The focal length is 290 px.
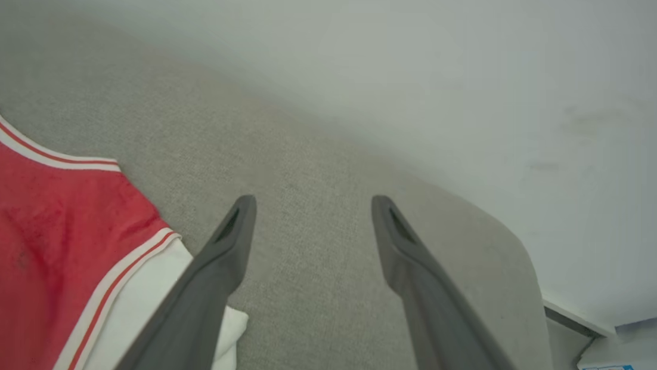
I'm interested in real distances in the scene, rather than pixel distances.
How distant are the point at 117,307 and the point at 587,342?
3.858 feet

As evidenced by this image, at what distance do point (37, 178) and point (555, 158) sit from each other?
0.661m

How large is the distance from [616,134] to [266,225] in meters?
0.511

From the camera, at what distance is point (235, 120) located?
1.120 feet

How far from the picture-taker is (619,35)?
13.71 inches

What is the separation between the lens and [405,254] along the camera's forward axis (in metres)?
0.080

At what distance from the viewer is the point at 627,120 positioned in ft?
1.339

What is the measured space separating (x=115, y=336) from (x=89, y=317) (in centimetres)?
2.2

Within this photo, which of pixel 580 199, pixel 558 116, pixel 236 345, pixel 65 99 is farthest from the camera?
pixel 580 199

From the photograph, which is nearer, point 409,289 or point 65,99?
point 409,289

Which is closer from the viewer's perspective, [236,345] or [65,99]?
[236,345]

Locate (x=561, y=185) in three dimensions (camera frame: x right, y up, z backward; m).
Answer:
(0.396, 0.000, -0.507)

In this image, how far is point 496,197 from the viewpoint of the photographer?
567mm

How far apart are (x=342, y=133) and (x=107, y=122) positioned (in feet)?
1.289

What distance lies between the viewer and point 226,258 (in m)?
0.085

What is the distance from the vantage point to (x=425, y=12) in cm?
39.6

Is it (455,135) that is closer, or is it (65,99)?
(65,99)

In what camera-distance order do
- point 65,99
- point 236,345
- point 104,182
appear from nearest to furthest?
point 236,345
point 104,182
point 65,99

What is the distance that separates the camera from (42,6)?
0.357 meters

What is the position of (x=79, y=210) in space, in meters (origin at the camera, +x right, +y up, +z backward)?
(-0.199, -0.021, -0.214)

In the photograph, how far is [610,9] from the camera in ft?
1.100

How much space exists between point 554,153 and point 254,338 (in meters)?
0.517

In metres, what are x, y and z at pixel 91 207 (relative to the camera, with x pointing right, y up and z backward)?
(-0.193, -0.019, -0.219)
